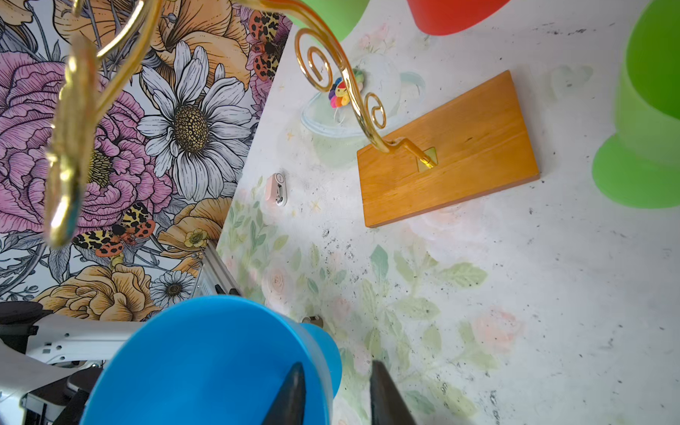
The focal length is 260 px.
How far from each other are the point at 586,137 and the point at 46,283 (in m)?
0.976

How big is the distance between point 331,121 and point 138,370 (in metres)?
0.470

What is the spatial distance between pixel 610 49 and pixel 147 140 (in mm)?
772

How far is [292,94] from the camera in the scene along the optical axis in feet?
1.975

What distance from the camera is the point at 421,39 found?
1.319ft

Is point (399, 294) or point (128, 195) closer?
point (399, 294)

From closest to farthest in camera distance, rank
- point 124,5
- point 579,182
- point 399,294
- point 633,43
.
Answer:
point 633,43
point 579,182
point 399,294
point 124,5

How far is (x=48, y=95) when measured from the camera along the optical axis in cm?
46.9

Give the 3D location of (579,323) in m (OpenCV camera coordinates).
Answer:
(0.225, 0.098, 0.236)

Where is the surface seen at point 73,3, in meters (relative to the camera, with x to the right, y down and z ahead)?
(-0.447, -0.326, 0.446)

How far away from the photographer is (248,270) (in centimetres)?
60.5

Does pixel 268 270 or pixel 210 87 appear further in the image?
pixel 210 87

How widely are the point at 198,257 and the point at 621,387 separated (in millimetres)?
878

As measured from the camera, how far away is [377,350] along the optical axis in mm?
359

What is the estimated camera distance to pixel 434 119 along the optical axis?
0.343 meters

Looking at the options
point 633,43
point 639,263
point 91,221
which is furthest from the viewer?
point 91,221

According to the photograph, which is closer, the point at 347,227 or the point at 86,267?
the point at 347,227

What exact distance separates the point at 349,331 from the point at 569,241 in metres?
0.297

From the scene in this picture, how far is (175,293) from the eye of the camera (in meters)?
0.765

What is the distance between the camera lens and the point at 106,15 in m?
0.484

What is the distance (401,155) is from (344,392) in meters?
0.348

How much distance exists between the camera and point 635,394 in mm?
206

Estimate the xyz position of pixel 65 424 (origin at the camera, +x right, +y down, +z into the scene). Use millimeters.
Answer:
(-253, 183, 218)
